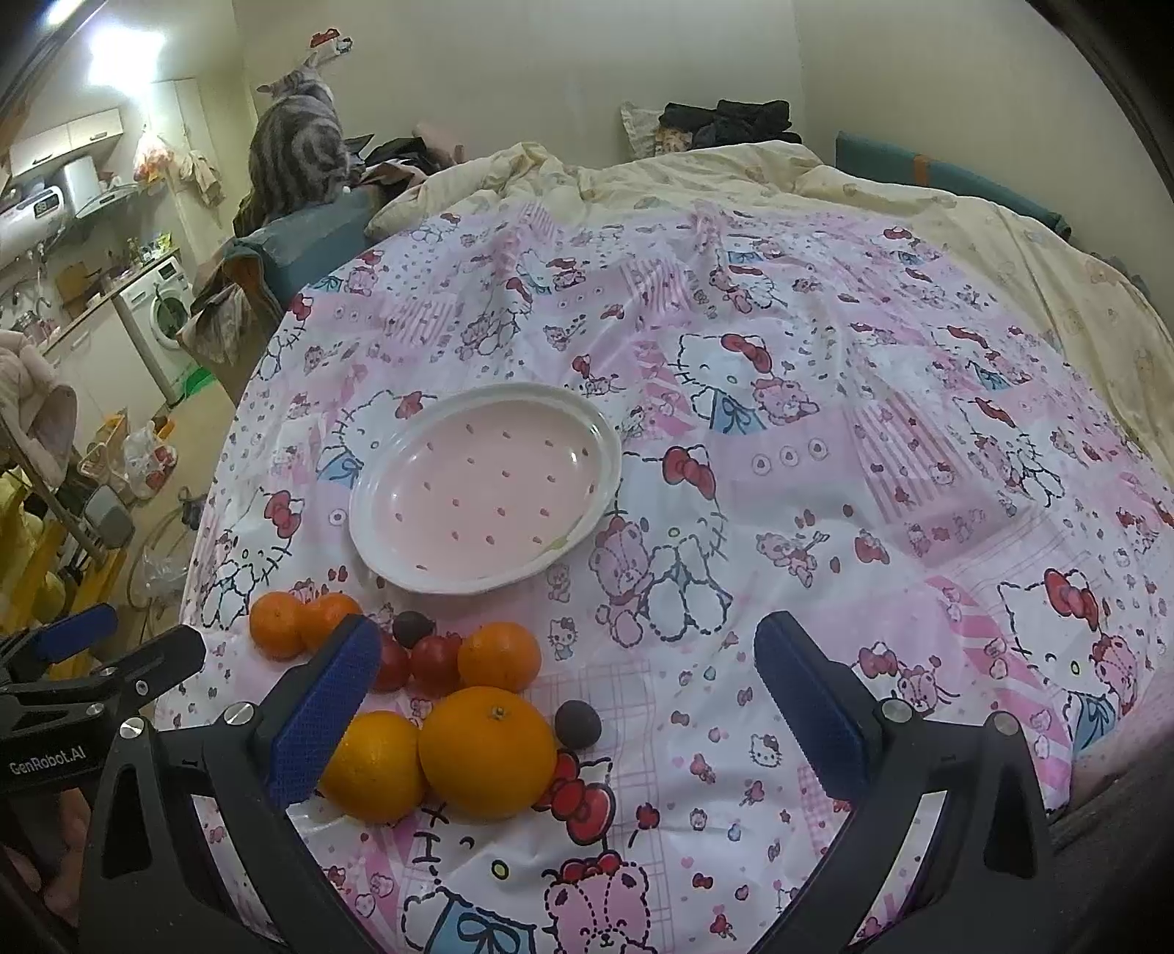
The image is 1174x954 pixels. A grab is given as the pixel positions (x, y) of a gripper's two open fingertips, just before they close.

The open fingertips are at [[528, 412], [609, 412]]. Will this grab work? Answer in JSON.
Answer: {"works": false, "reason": "slips"}

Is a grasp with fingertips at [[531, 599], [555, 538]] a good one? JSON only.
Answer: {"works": false, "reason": "slips"}

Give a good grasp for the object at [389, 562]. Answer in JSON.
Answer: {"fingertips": [[574, 444], [622, 426]]}

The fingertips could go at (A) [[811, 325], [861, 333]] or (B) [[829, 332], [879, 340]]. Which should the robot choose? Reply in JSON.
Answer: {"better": "A", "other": "finger_hits_object"}

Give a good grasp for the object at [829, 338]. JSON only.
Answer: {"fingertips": [[804, 327], [869, 339]]}

